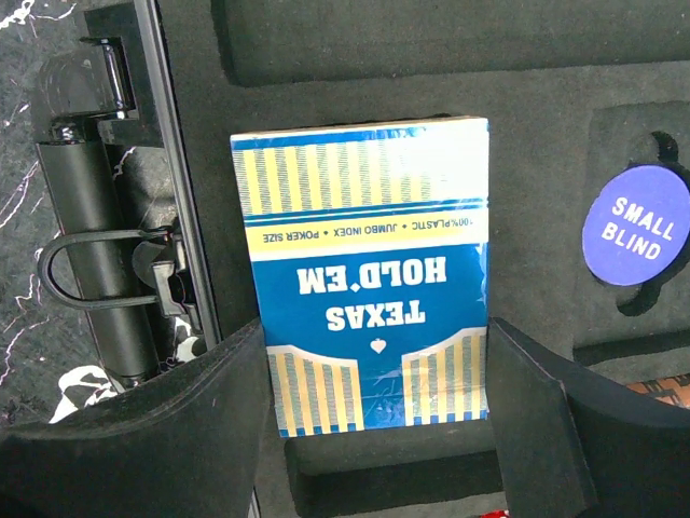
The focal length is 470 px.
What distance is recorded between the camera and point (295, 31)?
0.476ft

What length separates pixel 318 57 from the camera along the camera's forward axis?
0.147 meters

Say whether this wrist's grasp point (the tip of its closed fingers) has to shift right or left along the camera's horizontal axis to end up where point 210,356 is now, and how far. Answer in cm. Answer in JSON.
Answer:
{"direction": "left", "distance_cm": 4.2}

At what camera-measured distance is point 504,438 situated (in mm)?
114

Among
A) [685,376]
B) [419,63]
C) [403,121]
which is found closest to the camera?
[403,121]

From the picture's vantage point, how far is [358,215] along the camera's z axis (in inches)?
4.81

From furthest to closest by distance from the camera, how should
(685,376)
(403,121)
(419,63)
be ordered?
(685,376) > (419,63) > (403,121)

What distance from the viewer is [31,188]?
0.186m

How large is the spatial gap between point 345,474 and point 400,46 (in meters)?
0.168

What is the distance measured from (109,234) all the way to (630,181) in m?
0.185

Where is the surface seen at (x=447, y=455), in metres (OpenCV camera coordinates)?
(0.045, 0.086, 0.199)

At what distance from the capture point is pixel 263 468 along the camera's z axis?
0.169m

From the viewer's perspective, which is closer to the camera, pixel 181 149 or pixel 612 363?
pixel 181 149

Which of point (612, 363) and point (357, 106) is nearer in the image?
point (357, 106)

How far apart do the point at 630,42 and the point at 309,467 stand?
202 millimetres

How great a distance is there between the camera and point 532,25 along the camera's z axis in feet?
0.483

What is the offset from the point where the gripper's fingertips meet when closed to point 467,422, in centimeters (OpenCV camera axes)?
(4.1, 4.9, 4.6)

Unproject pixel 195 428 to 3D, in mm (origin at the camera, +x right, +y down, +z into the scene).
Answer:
(-26, 30, 84)

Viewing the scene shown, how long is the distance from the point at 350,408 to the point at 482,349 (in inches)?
1.69

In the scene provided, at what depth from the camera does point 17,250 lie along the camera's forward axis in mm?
193

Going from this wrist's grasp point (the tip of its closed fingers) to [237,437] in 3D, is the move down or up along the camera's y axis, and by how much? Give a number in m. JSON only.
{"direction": "down", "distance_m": 0.020}

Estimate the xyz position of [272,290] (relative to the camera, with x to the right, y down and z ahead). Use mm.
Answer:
(-20, 9, 130)

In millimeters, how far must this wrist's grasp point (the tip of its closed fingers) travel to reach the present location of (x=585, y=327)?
87

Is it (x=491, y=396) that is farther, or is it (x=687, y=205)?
(x=687, y=205)

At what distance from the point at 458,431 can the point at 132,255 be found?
0.483 feet

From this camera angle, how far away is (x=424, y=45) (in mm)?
148

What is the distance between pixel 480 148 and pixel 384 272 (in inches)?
1.60
